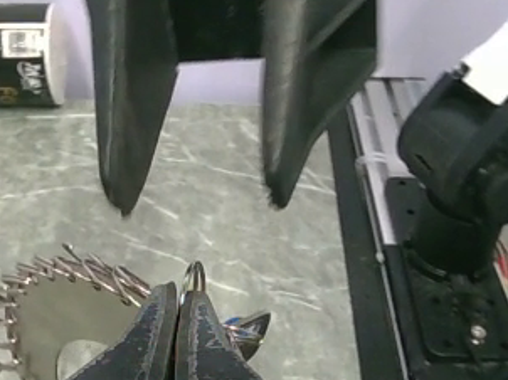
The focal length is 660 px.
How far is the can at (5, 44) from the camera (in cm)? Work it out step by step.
Physical size ~ 10.1 cm
Opposite edges: (5, 4), (5, 106)
Size in pixels = 106 - 4 = 102 px
Distance from the camera = focal length * physical size / size in pixels = 660 * 10.1 / 102 = 65.4 cm
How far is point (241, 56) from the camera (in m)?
0.212
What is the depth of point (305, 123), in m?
0.153
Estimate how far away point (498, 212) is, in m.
0.430
